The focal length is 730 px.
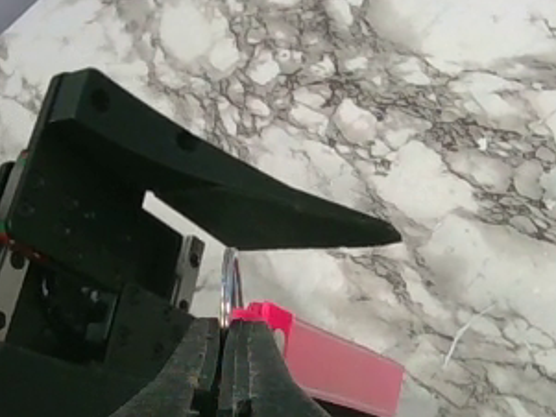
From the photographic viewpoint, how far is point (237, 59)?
53.7 cm

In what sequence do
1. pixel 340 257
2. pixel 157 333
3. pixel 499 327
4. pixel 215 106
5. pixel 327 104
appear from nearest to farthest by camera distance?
1. pixel 157 333
2. pixel 499 327
3. pixel 340 257
4. pixel 327 104
5. pixel 215 106

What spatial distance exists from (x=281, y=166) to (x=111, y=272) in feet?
0.782

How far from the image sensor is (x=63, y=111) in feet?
0.738

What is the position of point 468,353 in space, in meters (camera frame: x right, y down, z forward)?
(0.094, 0.071, 0.357)

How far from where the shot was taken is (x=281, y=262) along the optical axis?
0.428 metres

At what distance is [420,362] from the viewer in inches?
14.34

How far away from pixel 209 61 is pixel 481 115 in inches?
8.46

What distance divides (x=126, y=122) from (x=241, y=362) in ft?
0.459

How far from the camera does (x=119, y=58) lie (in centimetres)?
59.6

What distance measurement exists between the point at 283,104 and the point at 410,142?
0.100 metres

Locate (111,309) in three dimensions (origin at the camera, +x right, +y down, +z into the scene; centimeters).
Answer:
(-5.4, 3.3, 23.3)

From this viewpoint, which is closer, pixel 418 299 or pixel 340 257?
pixel 418 299

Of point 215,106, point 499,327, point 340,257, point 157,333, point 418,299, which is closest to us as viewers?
point 157,333

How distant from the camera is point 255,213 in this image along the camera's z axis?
255 mm

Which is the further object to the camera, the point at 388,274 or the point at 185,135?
the point at 388,274

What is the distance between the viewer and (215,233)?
0.276 m

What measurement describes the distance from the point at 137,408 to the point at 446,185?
340 mm

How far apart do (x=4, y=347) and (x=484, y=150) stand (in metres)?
0.301

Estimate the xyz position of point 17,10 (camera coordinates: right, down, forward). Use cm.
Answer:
(-26.1, -19.9, 73.0)

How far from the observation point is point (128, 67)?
58.5 cm

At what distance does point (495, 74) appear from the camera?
0.438 meters

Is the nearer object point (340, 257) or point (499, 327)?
point (499, 327)
